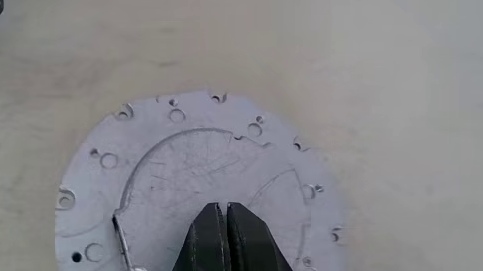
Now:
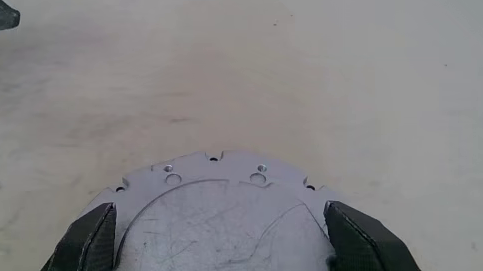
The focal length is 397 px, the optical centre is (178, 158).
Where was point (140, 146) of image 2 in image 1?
[131, 95]
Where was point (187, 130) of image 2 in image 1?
[176, 75]
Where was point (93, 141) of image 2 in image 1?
[83, 91]
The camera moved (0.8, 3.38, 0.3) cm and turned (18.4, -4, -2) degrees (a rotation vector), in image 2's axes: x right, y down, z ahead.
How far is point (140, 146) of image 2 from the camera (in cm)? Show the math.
Same point in image 1: (131, 95)
Lens distortion: small
With the camera's turn undone = (131, 95) rotated by (-18.4, 4, 2) degrees = (159, 223)
Disparity in y = 223 - 146 = 77 px
Pixels from centre = 223 - 158 = 65 px
Depth = (focal length * move down - pixels from centre * move ahead) / disparity = (397 * 3.38 - 65 * 0.3) / 77 = (1341.86 - 19.5) / 77 = 1322.36 / 77 = 17.2 cm
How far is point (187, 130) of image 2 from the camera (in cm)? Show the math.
Same point in image 1: (176, 75)
Lens distortion: small
With the camera's turn undone = (176, 75) rotated by (-18.4, 4, 2) degrees = (204, 204)
Disparity in y = 204 - 130 = 74 px
Pixels from centre = 204 - 158 = 46 px
Depth = (focal length * move down - pixels from centre * move ahead) / disparity = (397 * 3.38 - 46 * 0.3) / 74 = (1341.86 - 13.8) / 74 = 1328.06 / 74 = 17.9 cm
